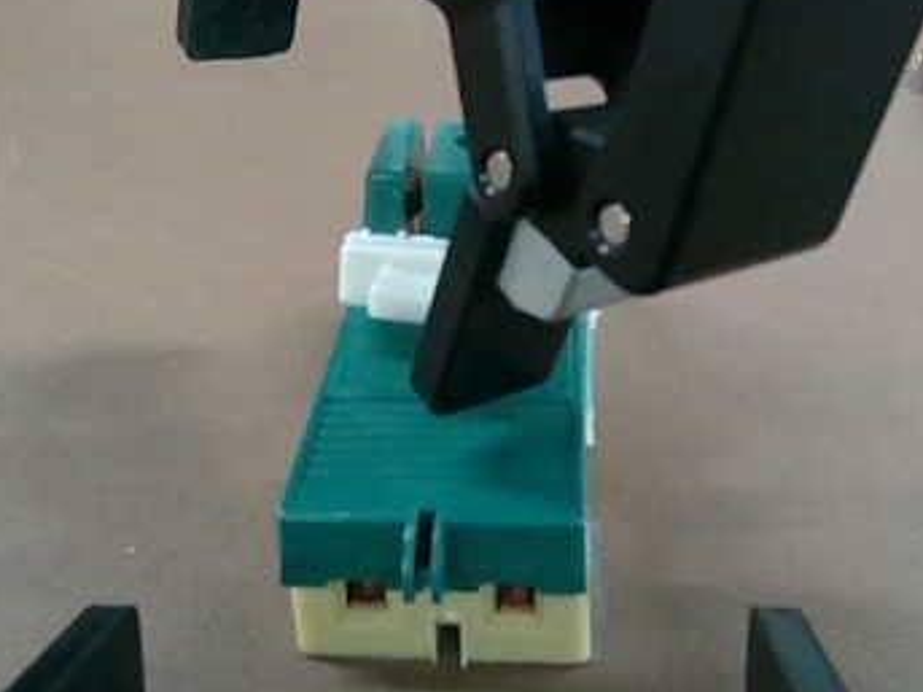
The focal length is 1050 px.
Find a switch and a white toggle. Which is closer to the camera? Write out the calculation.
Switch: pixel (450, 467), depth: about 15.2 cm
White toggle: pixel (388, 267), depth: about 17.3 cm
Depths: 15.2 < 17.3
Closer: switch
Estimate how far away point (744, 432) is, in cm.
20.6
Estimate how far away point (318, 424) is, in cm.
16.0
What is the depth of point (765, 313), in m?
0.243
